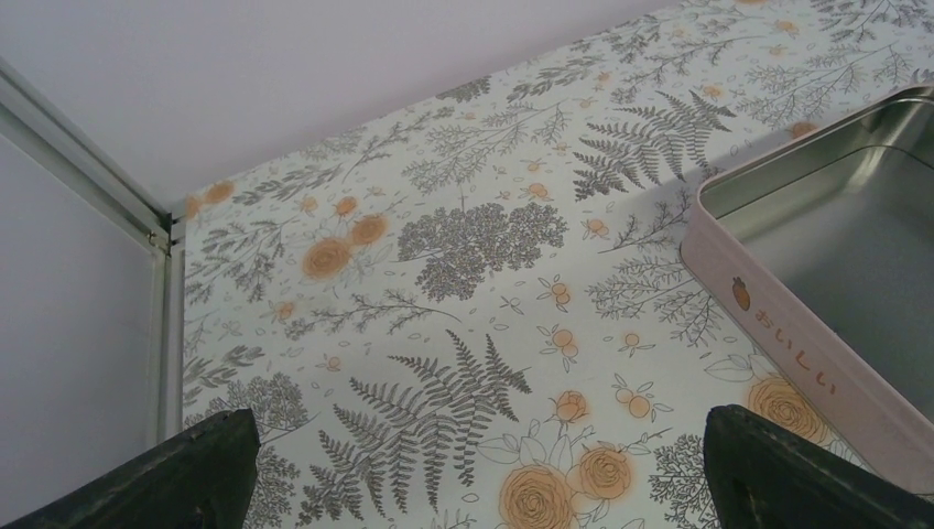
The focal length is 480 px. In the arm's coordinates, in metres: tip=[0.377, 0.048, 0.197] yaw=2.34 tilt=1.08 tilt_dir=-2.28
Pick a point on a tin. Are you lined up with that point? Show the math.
Tin: pixel (794, 353)
Spot straight below the gripper: below the image
Offset right in the image: about 0.140 m
Offset up in the image: about 0.081 m
Image right, in the arm's axes = (cos(yaw), sin(yaw)) = (cos(2.34), sin(2.34)) = (-0.696, 0.718)
Image up, in the arm's axes = (-sin(yaw), cos(yaw)) = (-0.718, -0.696)
Move = offset right * image right + offset up * image up = 0.140 * (-0.696, 0.718) + 0.081 * (-0.718, -0.696) = (-0.156, 0.044) m
Target = tip + move = (0.377, 0.048) + (-0.156, 0.044) = (0.221, 0.092) m
Length of the move = sqrt((-0.156)^2 + 0.044^2) = 0.162 m
Lined up (within 0.02 m)? 0.162 >= 0.02, so no
